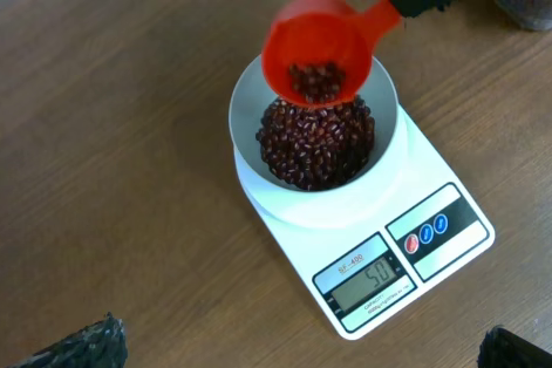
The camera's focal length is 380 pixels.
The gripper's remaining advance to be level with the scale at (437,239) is 0.198 m.
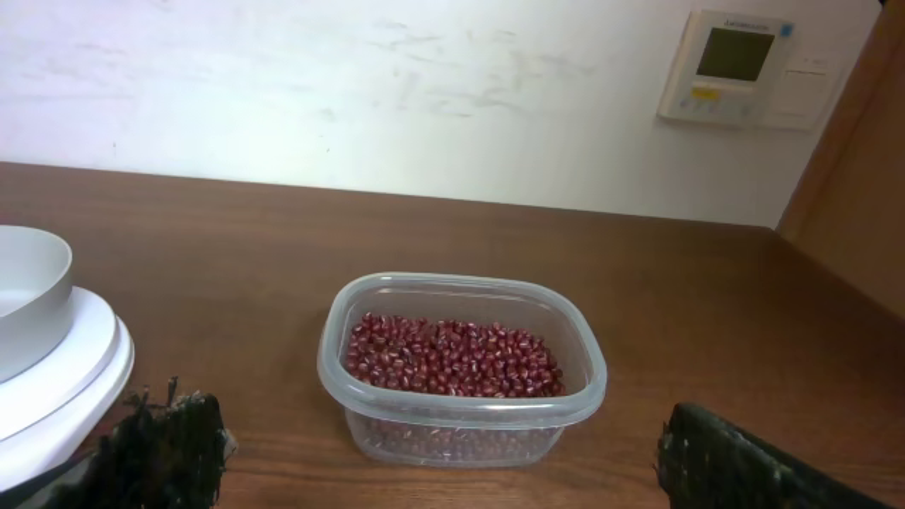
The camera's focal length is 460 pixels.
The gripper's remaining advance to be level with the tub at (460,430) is 0.112 m.
